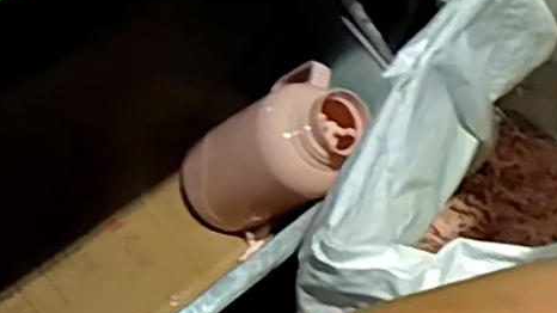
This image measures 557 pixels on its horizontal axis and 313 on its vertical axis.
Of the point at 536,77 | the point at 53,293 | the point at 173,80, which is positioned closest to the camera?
the point at 53,293

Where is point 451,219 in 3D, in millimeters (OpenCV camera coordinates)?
(245, 89, 1195)

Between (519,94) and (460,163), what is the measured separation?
316 millimetres

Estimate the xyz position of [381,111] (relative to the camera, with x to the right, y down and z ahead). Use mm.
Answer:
(100, -43, 812)

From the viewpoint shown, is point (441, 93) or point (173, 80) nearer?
point (441, 93)

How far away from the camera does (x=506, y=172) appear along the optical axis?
120.8 centimetres

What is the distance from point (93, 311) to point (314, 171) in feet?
1.000

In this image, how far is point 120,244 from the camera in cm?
97.7

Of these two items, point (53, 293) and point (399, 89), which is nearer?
point (399, 89)

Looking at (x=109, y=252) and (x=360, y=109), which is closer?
(x=360, y=109)

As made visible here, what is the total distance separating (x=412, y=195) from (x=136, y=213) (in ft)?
1.064

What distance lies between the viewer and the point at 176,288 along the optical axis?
966 millimetres

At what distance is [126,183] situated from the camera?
45.53 inches

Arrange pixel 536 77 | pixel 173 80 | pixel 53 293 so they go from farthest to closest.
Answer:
1. pixel 536 77
2. pixel 173 80
3. pixel 53 293

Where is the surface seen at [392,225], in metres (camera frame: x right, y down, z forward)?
(0.120, 0.072, 0.889)

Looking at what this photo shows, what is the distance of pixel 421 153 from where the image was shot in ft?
3.055

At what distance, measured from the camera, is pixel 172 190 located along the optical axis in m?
1.001

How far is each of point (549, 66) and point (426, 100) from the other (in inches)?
16.80

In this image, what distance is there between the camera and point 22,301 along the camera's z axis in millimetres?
929

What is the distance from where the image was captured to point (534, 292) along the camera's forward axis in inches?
15.67

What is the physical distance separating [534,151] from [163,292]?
603 millimetres

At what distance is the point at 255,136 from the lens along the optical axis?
2.944 ft

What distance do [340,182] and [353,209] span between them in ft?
0.095
